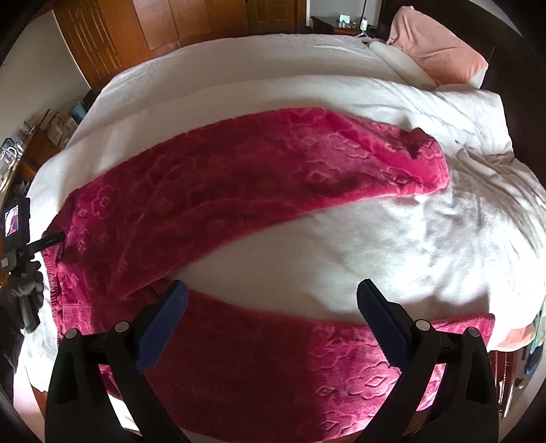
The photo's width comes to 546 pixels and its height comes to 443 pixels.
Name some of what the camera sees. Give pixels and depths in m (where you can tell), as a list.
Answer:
- pink pillow (436, 55)
- white bedcover (426, 238): 0.287 m

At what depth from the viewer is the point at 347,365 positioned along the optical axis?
232 millimetres

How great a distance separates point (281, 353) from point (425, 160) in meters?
0.378

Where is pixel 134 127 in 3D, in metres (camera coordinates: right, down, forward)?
(-0.314, -0.224, 0.374)

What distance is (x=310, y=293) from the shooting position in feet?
0.889

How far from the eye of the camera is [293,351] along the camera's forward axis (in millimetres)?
241

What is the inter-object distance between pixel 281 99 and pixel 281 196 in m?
0.224

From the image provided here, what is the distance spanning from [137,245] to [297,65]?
0.889 meters

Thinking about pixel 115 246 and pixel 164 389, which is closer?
pixel 164 389

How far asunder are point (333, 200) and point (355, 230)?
0.055 meters

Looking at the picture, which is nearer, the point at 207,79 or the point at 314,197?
the point at 314,197

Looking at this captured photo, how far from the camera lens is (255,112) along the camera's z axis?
0.363 meters

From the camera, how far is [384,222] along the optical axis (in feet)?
0.974

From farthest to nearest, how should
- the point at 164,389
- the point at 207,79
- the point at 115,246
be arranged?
the point at 207,79
the point at 115,246
the point at 164,389

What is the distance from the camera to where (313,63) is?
0.720 metres

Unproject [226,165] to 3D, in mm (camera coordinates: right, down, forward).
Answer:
(-71, -94, 321)

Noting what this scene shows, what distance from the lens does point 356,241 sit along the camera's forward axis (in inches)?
11.41

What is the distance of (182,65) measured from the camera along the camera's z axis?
783mm
